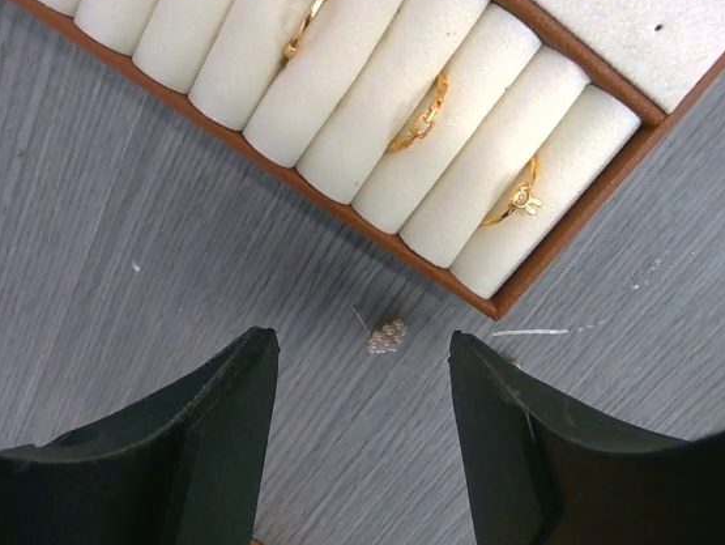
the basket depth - not in the image
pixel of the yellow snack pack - can't see any yellow snack pack
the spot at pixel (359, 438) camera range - 183 mm
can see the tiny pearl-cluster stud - yes
